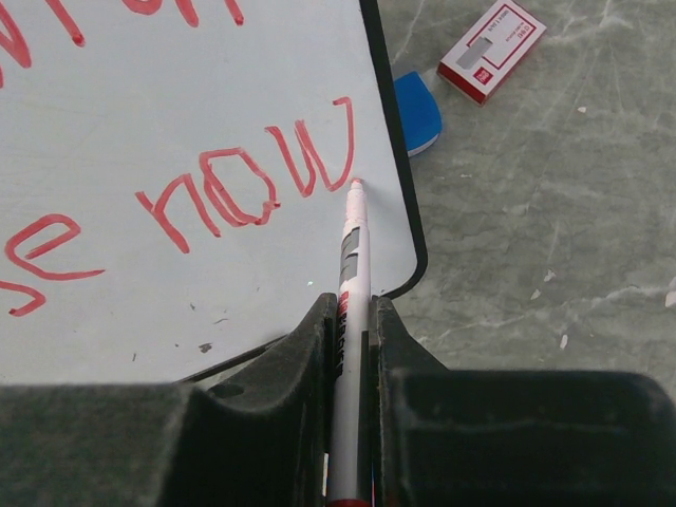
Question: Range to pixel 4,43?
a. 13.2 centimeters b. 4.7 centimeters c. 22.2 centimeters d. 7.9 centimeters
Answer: a. 13.2 centimeters

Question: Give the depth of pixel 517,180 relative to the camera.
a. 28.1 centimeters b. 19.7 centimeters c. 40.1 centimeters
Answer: a. 28.1 centimeters

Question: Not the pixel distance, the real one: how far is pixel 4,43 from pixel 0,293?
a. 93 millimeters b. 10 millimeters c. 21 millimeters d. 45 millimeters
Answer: a. 93 millimeters

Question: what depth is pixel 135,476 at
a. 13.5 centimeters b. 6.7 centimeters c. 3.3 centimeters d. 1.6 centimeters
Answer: c. 3.3 centimeters

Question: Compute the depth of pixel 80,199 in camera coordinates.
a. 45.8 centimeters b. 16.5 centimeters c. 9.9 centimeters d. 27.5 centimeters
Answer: b. 16.5 centimeters

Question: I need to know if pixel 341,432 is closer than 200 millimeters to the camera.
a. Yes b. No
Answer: a. Yes

